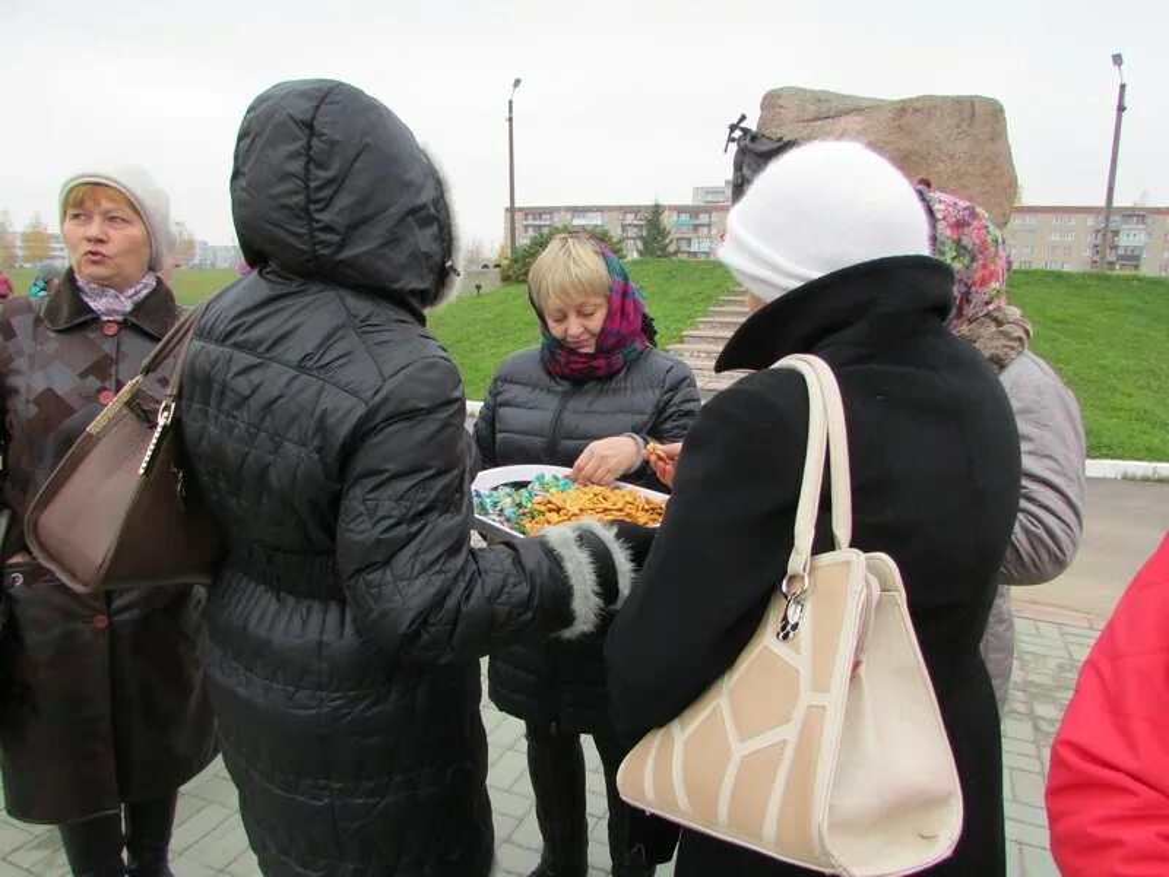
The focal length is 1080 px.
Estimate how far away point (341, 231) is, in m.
1.35
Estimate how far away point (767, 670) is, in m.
1.17
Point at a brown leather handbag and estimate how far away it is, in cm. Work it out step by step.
Position in the image: (127, 494)
Edges: (101, 588), (186, 313)
Span in the image = √((186 − 101)² + (588 − 313)²) = 288 px
Physical span ≈ 41.0 cm
Distance from the camera = focal length × physical span ÷ span in the image = 1080 × 41.0 ÷ 288 = 153.8 cm
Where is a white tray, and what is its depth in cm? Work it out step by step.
Position in the image: (523, 481)
Edges: (471, 488), (665, 494)
Span in the image = √((665 − 471)² + (494 − 488)²) = 194 px
Physical span ≈ 34.8 cm
Distance from the camera = focal length × physical span ÷ span in the image = 1080 × 34.8 ÷ 194 = 193.7 cm
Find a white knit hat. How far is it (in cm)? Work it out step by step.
Position in the image: (821, 218)
Edges: (719, 249), (915, 192)
Span in the image = √((915 − 719)² + (249 − 192)²) = 204 px
Physical span ≈ 23.7 cm
Distance from the camera = focal length × physical span ÷ span in the image = 1080 × 23.7 ÷ 204 = 125.5 cm
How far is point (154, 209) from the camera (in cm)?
199.9
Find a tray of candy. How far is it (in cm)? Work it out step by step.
Position in the image: (532, 490)
Edges: (472, 500), (665, 494)
Span in the image = √((665 − 472)² + (500 − 494)²) = 193 px
Physical span ≈ 32.6 cm
Distance from the camera = focal length × physical span ÷ span in the image = 1080 × 32.6 ÷ 193 = 182.4 cm
